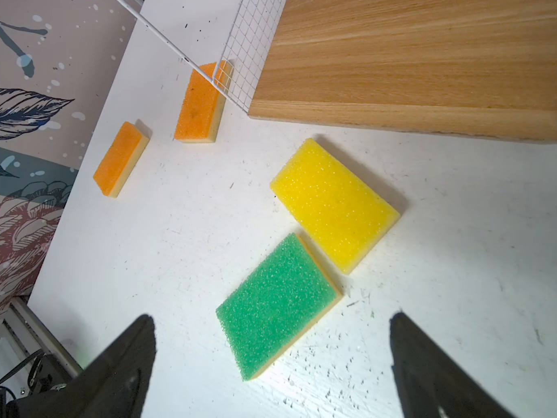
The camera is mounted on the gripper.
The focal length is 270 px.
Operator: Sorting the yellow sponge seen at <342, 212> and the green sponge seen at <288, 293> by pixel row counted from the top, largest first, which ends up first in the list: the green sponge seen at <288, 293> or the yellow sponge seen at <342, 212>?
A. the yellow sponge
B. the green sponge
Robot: B.
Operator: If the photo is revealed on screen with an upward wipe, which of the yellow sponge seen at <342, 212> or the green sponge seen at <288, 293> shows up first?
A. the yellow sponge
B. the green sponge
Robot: B.
